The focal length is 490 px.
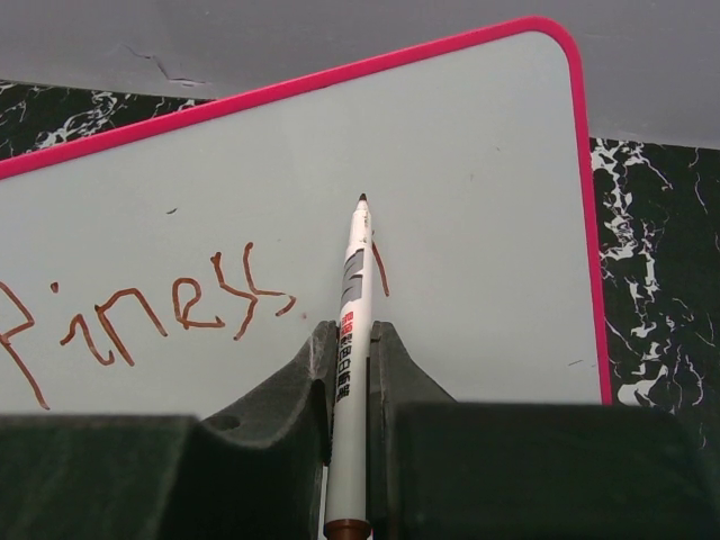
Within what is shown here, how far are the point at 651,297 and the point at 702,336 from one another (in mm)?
47

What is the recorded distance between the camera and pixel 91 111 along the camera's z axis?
59.5cm

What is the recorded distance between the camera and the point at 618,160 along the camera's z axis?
0.483 meters

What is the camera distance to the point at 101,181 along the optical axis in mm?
186

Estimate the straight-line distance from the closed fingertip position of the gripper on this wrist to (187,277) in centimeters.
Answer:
8.9

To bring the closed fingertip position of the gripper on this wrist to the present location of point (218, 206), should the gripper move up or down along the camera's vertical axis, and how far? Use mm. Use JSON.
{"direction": "up", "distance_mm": 44}

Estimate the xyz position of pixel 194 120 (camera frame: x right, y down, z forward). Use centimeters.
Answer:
(-6.2, -5.6, 18.6)

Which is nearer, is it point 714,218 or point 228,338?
point 228,338

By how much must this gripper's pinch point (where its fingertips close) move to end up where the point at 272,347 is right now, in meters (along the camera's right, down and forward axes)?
(-0.037, 0.015, 0.070)

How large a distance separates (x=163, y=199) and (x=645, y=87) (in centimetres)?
46.7

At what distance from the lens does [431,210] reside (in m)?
0.214

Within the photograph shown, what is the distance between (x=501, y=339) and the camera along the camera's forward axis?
24.3 centimetres

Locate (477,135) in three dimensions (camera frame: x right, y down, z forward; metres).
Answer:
(0.051, -0.058, 0.208)

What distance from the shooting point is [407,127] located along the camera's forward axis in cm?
20.2

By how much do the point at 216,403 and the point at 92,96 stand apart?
1.787 ft

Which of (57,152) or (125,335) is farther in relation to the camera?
(125,335)

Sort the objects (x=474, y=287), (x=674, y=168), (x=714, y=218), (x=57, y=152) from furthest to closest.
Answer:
(x=674, y=168) > (x=714, y=218) > (x=474, y=287) > (x=57, y=152)

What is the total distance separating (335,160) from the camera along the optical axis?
0.657ft

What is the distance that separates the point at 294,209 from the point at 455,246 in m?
0.074

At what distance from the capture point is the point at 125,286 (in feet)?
0.650

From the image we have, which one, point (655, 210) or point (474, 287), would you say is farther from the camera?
point (655, 210)

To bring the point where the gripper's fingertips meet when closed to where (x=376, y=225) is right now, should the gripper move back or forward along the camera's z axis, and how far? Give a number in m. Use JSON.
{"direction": "forward", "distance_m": 0.062}

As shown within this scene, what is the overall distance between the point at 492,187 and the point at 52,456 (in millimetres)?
206

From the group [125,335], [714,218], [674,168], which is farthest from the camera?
[674,168]

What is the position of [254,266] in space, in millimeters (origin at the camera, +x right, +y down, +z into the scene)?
(-44, -2, 207)

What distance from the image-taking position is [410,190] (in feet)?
0.689

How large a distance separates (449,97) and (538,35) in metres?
0.046
